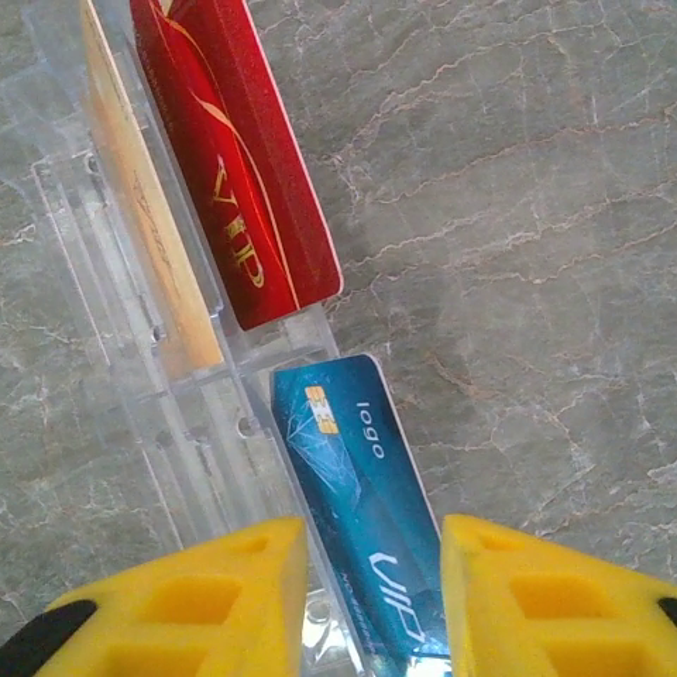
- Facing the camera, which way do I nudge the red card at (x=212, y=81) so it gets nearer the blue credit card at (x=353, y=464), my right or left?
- Left
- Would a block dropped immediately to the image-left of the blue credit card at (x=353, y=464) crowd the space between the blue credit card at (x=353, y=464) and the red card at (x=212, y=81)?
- Yes
